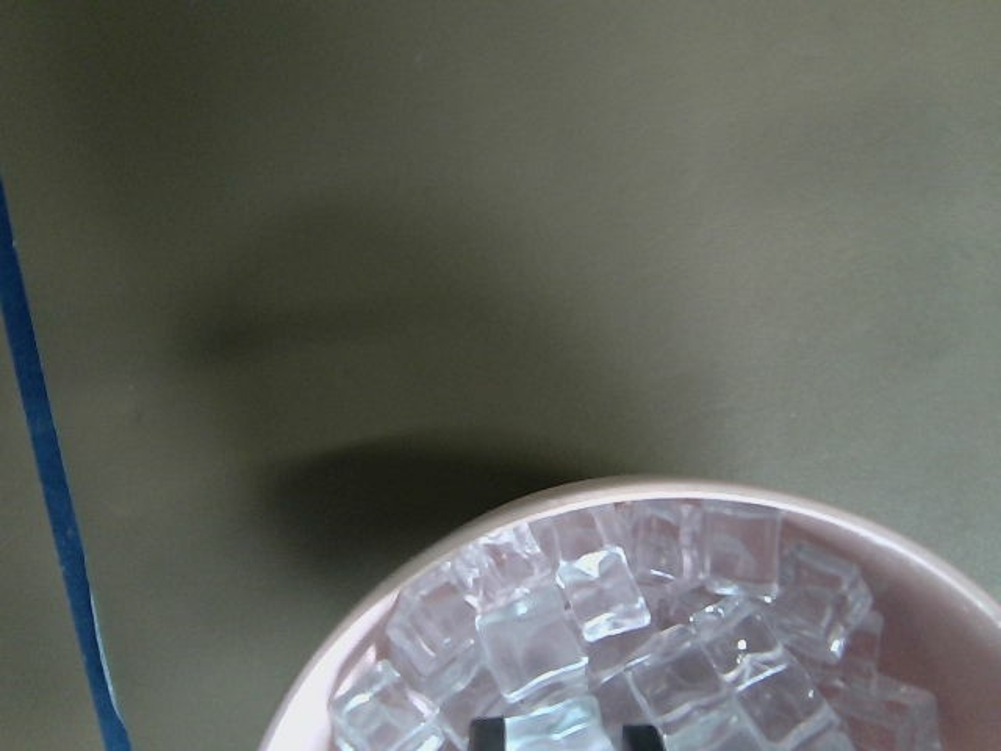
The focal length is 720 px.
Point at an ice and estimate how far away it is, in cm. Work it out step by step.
Location: (739, 546)
Opposite edges: (700, 547), (777, 550)
Apparent size = sqrt((777 - 700)^2 + (550 - 547)^2) = 77 px
True size: about 2.0 cm
Distance = focal length * true size / apparent size = 720 * 2.0 / 77 = 18.7 cm
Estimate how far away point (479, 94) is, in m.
0.24
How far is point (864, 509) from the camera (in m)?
0.25
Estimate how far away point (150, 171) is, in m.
0.25
